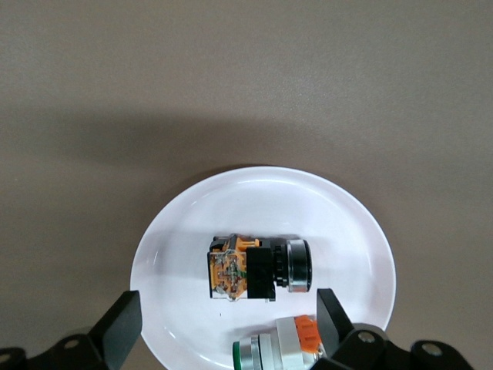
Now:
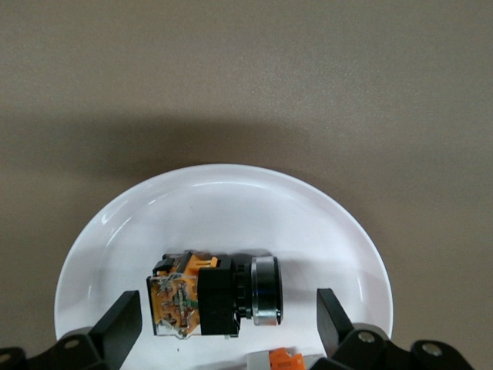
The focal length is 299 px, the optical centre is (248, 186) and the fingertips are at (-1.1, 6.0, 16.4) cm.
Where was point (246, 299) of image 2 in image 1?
[283, 271]
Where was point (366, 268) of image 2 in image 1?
[375, 251]
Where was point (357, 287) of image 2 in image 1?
[367, 266]
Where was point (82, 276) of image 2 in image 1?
[151, 252]
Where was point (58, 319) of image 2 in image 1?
[132, 285]
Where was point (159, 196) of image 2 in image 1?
[212, 191]
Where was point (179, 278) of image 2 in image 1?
[232, 254]
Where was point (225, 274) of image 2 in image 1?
[267, 251]
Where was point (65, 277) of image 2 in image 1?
[139, 253]
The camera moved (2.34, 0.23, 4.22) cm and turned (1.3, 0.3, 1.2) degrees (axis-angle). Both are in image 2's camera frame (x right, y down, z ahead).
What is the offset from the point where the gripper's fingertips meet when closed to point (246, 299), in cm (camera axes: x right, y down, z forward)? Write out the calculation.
Same point in image 1: (283, 271)
Lens distortion: small
Without the rotation = (283, 271) rotated by (-1.3, -0.3, -1.2) degrees = (283, 278)
Disparity in x = 283 - 246 = 37 px
Pixels from centre = 283 - 248 = 35 px
Depth = (focal length · move right - pixels from centre · move ahead) / disparity = (299 · 2.34 - 35 · 4.22) / 37 = (699.66 - 147.7) / 37 = 551.96 / 37 = 14.9 cm
Right of the camera = (x - centre x) · depth / focal length = (246 - 248) · 14.9 / 299 = -0.1 cm
Down from the camera = (y - centre y) · depth / focal length = (299 - 186) · 14.9 / 299 = 5.6 cm
From the fingertips = (right, down, depth) - fingertips = (-0.1, 5.6, 14.9) - (-1.1, 6.0, 16.4) = (1.0, -0.4, -1.5) cm
Between the fingers? yes
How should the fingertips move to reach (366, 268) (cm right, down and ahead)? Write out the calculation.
Same point in image 1: (375, 251)
Lens distortion: small
Without the rotation = (375, 251) rotated by (-1.3, -0.3, -1.2) degrees = (375, 255)
Disparity in y = 255 - 268 = -13 px
Pixels from centre = 255 - 186 = 69 px
Depth = (focal length · move down - pixels from centre · move ahead) / disparity = (299 · 0.23 - 69 · 4.22) / (-13) = (68.77 - 291.18) / (-13) = -222.41 / (-13) = 17.1 cm
Right of the camera = (x - centre x) · depth / focal length = (366 - 248) · 17.1 / 299 = 6.7 cm
Down from the camera = (y - centre y) · depth / focal length = (268 - 186) · 17.1 / 299 = 4.7 cm
From the fingertips = (right, down, depth) - fingertips = (6.7, 4.7, 17.1) - (-1.1, 6.0, 16.4) = (7.8, -1.3, 0.7) cm
Between the fingers? no
